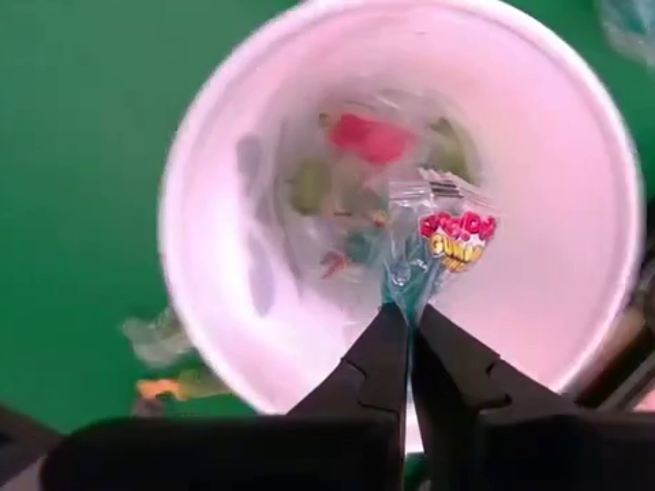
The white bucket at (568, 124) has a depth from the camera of 5.6 inches.
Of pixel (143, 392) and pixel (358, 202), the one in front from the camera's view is pixel (358, 202).
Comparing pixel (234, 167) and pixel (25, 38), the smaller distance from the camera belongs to pixel (234, 167).
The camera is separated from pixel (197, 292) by 6.1 inches.
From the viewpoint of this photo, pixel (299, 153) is 9.0 inches away.
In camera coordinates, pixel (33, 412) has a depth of 12.2 inches.
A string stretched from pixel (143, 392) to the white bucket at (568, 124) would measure 11.2 inches.
